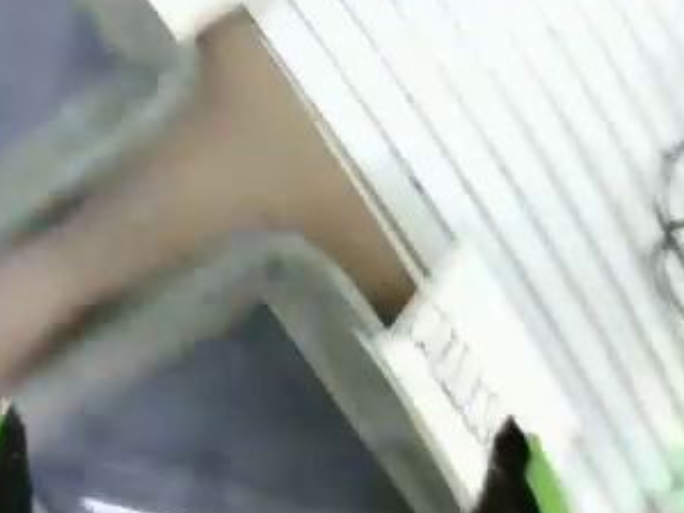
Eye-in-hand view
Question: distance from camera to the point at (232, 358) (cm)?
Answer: 42.8 cm

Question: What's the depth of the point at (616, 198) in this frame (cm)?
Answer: 61.8 cm

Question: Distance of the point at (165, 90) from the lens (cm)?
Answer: 30.7 cm

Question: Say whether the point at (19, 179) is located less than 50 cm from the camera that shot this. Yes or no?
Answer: Yes

